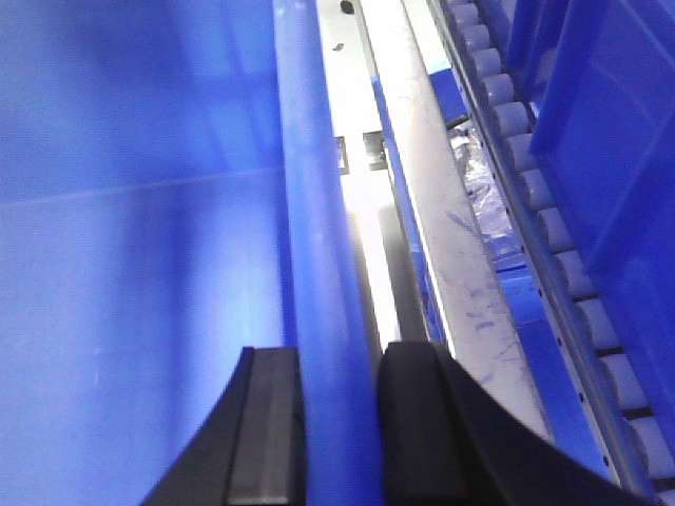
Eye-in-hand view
In this image, the depth of the surface at 310,289 is roughly 12 cm.
Relative to the camera, the surface at 185,320 sits at a depth of 29 cm.
Along the camera's viewing axis, the surface at 390,385 is 9 cm out.
The surface at 212,205 is at a depth of 32 cm.
